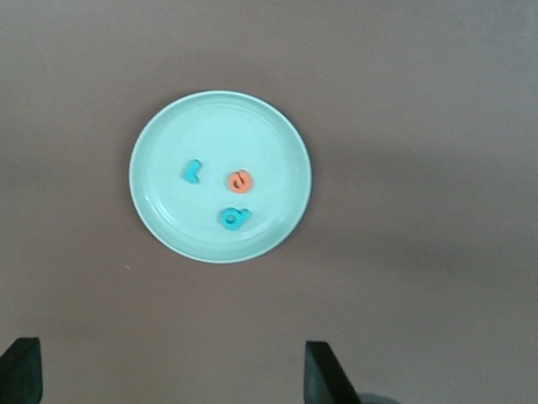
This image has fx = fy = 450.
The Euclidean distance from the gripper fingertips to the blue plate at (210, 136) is 0.36 m.
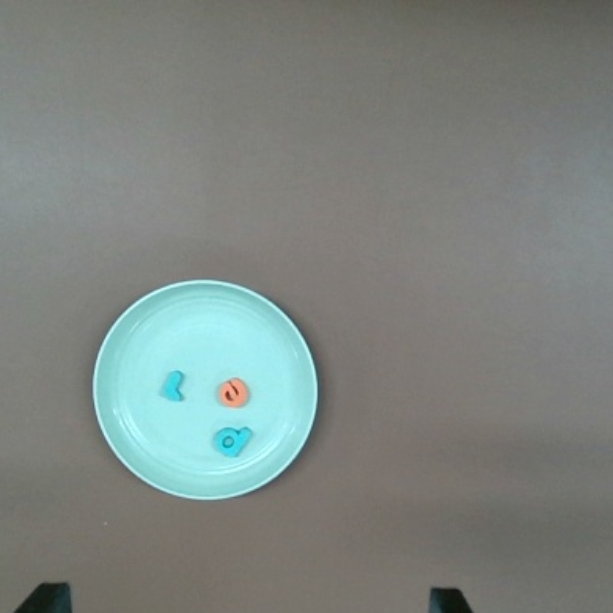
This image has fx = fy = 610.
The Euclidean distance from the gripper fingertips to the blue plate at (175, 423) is 0.41 m.
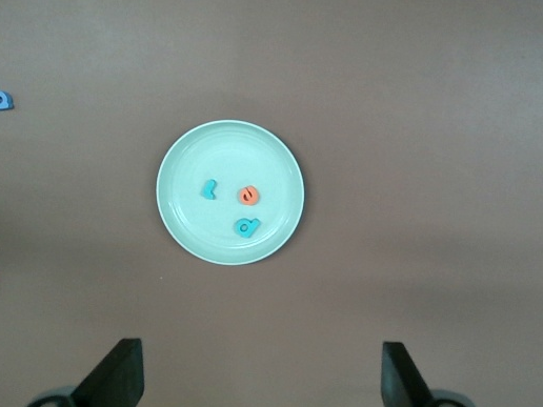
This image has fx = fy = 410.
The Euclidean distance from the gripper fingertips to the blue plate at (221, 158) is 0.42 m.
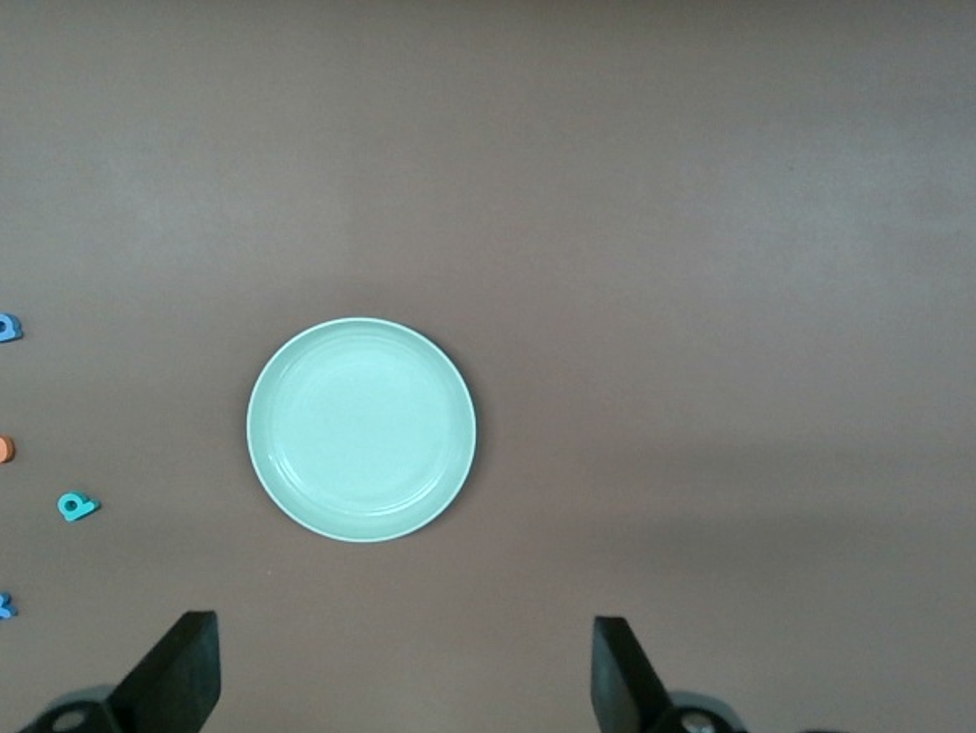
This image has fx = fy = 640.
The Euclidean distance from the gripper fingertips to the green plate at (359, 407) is 0.42 m.
